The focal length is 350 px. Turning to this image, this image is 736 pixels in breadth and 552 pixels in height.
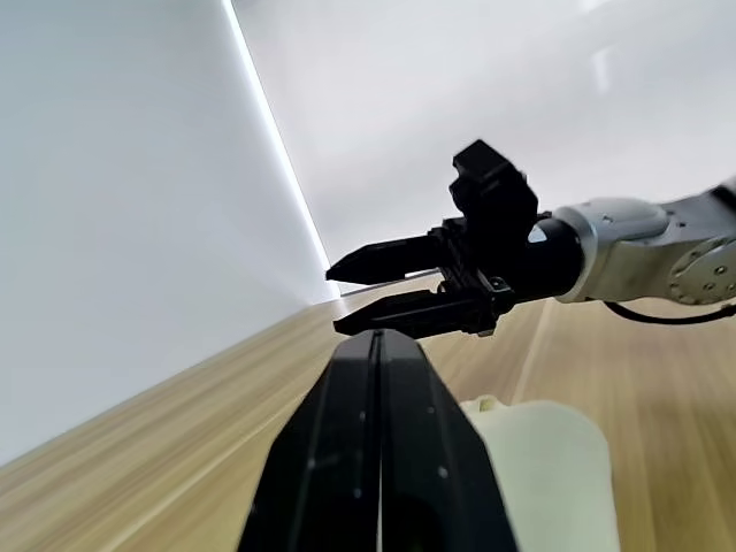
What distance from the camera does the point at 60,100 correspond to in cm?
58.9

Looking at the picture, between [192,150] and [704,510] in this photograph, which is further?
[192,150]

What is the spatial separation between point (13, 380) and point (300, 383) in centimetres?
43.1

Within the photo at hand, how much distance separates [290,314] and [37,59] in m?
0.665

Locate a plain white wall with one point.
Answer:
(114, 173)

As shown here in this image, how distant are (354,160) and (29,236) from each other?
67.5 centimetres

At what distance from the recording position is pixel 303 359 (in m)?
0.543

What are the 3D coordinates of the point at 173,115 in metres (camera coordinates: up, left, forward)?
(0.398, 0.431, 0.750)

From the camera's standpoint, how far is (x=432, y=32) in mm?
772

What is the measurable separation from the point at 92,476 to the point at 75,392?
239 millimetres

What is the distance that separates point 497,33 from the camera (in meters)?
0.723

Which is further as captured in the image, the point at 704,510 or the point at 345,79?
the point at 345,79

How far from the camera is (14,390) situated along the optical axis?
0.497m

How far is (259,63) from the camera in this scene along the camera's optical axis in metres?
0.942

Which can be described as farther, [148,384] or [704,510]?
[148,384]

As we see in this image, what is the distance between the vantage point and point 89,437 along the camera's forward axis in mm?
515

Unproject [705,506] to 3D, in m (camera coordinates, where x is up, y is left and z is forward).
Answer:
(-0.092, -0.148, 0.151)

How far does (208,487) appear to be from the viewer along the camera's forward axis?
0.294m
